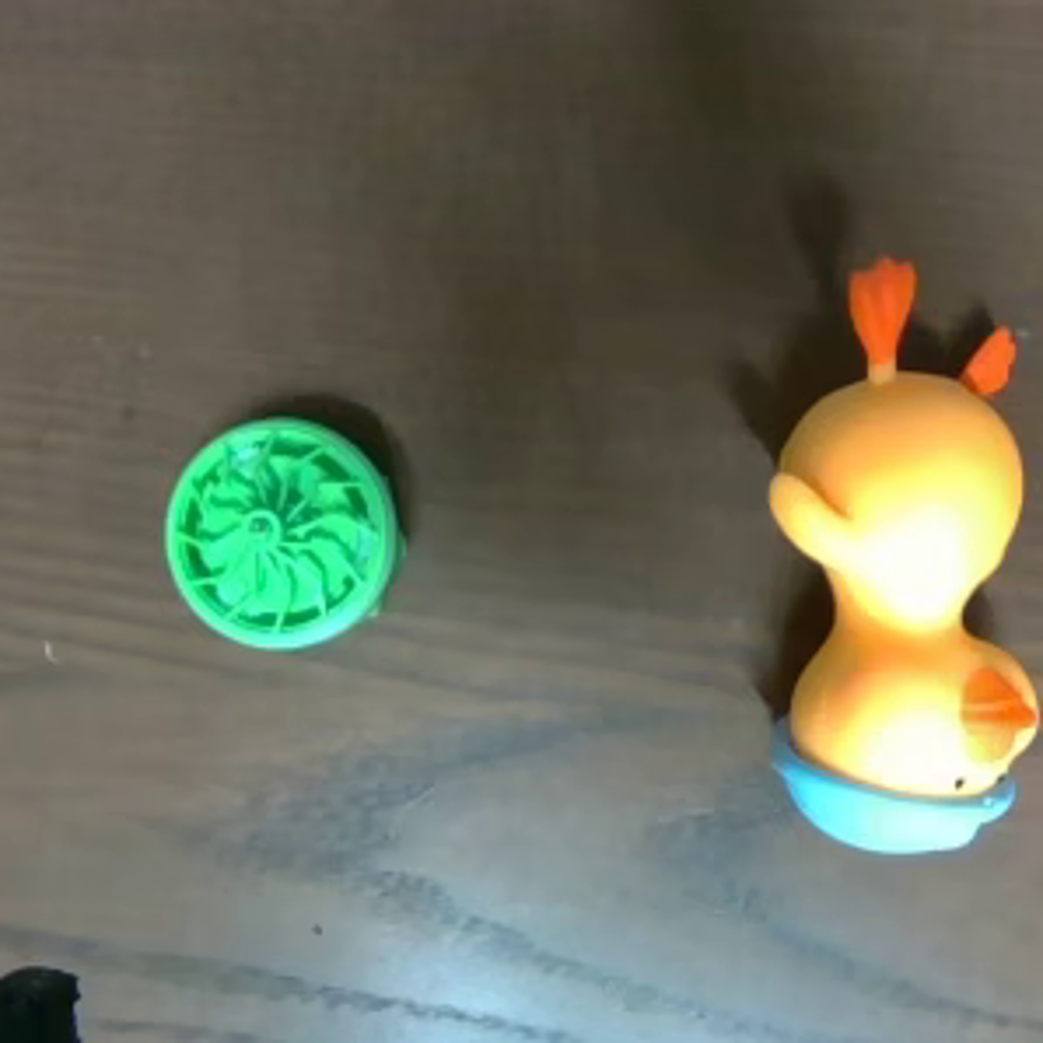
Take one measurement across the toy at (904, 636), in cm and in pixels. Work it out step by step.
Real span ≈ 12.2 cm
Edge pixels: (899, 264), (908, 848)
Span in pixels = √((908 - 899)² + (848 - 264)²) = 584 px
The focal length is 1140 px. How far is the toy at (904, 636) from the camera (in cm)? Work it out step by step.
Distance from the camera = focal length × real span / span in pixels = 1140 × 12.2 / 584 = 23.8 cm
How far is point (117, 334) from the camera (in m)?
0.280
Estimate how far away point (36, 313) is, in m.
0.280
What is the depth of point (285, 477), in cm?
25.6
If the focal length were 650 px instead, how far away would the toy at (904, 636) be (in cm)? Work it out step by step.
Distance from the camera = focal length × real span / span in pixels = 650 × 12.2 / 584 = 13.6 cm
